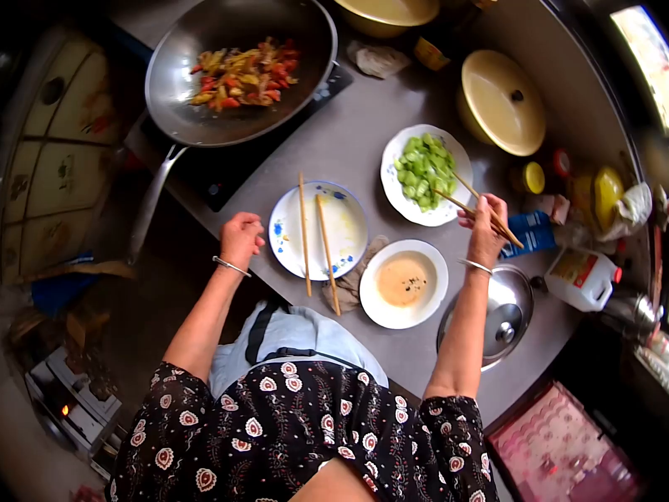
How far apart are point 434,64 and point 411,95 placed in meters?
0.115

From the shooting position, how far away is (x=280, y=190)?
495 millimetres

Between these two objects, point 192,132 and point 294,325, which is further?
point 294,325

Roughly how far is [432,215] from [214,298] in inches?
16.78

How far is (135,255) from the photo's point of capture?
0.325 m

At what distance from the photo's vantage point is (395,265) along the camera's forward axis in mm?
533

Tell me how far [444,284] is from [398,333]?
0.500 feet

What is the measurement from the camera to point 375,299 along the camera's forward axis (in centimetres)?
52.2

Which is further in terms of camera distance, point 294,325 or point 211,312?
point 294,325

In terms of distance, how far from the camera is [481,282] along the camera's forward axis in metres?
0.333

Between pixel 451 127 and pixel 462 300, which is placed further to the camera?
pixel 451 127

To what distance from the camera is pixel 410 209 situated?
49.2 centimetres

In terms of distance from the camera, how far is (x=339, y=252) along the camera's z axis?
516 mm

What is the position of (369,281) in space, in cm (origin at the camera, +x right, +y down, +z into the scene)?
(7.1, 6.1, 51.3)

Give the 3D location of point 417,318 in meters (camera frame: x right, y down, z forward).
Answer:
(0.182, 0.147, 0.535)

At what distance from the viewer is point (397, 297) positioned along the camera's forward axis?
0.556 m

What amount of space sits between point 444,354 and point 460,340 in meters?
0.034

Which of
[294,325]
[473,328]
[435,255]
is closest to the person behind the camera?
[473,328]

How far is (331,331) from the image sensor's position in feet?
1.391

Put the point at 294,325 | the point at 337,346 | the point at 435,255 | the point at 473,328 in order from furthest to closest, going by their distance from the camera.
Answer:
1. the point at 435,255
2. the point at 294,325
3. the point at 337,346
4. the point at 473,328

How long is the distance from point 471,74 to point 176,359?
0.686 metres

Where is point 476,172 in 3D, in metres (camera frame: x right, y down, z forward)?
(0.363, -0.196, 0.564)

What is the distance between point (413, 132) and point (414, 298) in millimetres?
354
